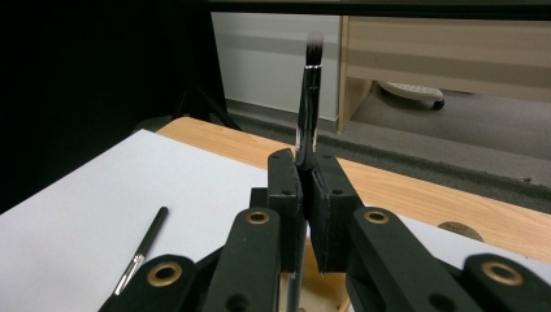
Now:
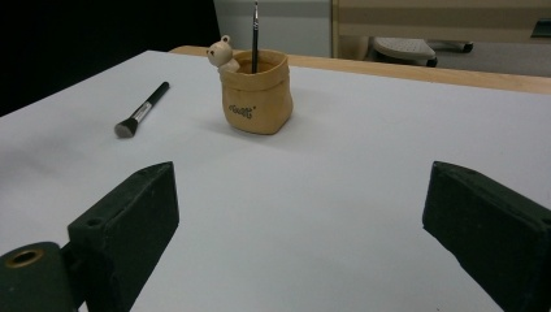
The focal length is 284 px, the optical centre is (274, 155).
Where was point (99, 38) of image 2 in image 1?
[87, 78]
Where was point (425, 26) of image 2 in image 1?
[439, 75]
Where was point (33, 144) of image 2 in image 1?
out of view
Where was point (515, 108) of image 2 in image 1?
out of view
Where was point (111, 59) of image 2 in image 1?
[99, 99]
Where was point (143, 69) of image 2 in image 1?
[135, 166]
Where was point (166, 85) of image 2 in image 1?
[165, 212]
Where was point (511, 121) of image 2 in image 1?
out of view
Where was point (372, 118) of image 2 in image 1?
out of view
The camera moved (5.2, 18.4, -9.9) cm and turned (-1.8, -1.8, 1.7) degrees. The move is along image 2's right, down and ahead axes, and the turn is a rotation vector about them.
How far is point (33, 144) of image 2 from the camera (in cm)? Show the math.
In image 1: out of view, so can't triangulate
Depth by eye ≈ 38.8 cm
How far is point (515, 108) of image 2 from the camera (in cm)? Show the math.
In image 1: out of view, so can't triangulate
Depth by eye ≈ 31.0 cm
